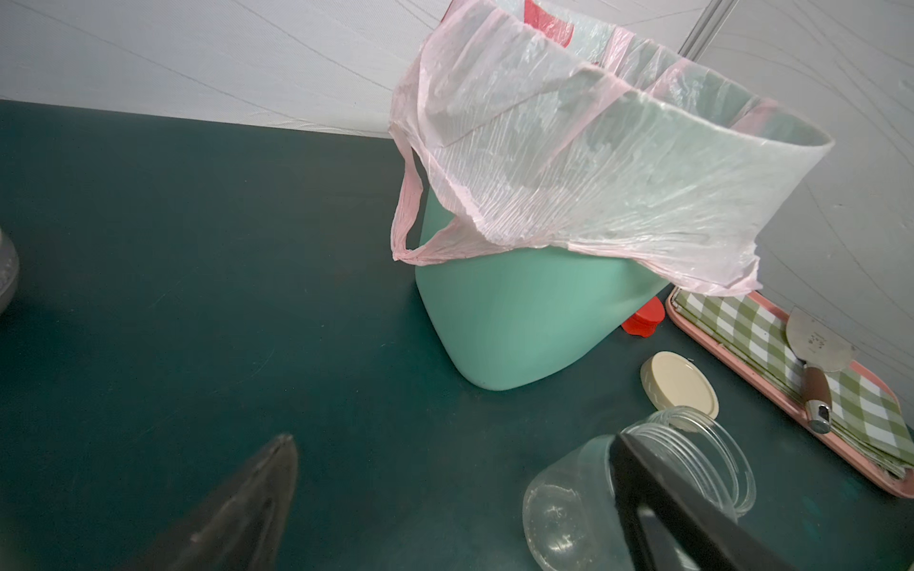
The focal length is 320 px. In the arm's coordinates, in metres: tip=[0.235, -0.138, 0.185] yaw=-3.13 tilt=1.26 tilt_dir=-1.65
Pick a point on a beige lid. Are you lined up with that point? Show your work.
Beige lid: pixel (674, 383)
Where the gripper would land if it went straight down: (381, 547)
Offset right in the picture ≈ 0.306 m
Offset up in the picture ≈ 0.141 m
Picture right, in the arm's axes = (cos(yaw), sin(yaw)) = (cos(-3.13), sin(-3.13)) = (-1.000, -0.012)
Picture up, in the arm's axes = (-sin(yaw), cos(yaw)) = (0.012, -1.000)
Move = offset right × picture right + offset up × picture up = 0.306 × (-1.000, -0.012) + 0.141 × (0.012, -1.000) = (-0.304, -0.145) m
Target = tip + move = (0.235, -0.138) + (-0.304, -0.145) = (-0.069, -0.283) m
Distance to move = √((-0.304)² + (-0.145)²) = 0.337 m
Lined up (within 0.02 m)? 0.337 ≥ 0.02, so no
